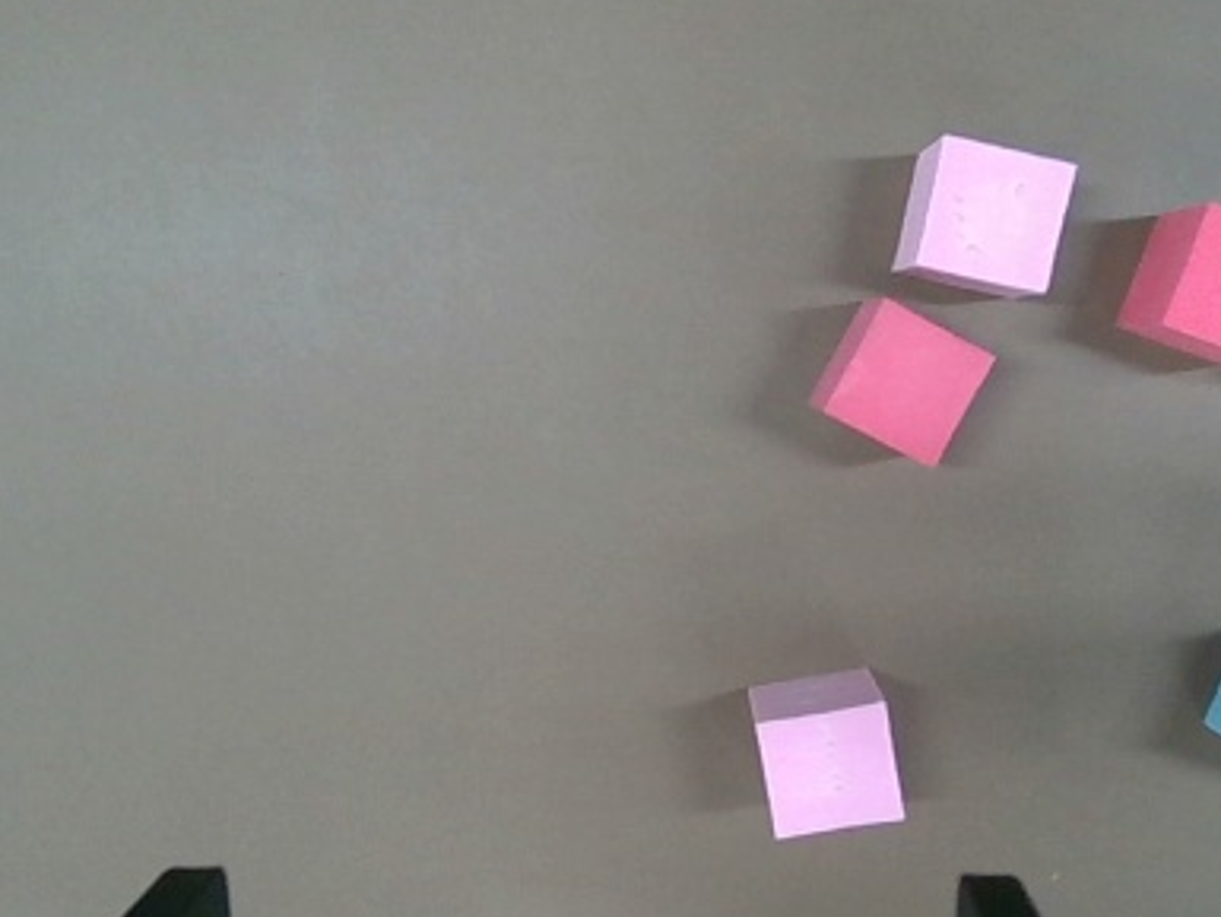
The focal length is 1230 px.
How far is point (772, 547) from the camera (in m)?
0.64
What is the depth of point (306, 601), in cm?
63.2
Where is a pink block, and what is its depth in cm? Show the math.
Position in the image: (826, 756)
Opposite edges: (815, 678), (838, 829)
Size in the image = √((838 − 815)² + (829 − 678)²) = 153 px
Physical size ≈ 7.4 cm
Distance = focal length × physical size / size in the image = 1230 × 7.4 / 153 = 59.5 cm
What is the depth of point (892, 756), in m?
0.59
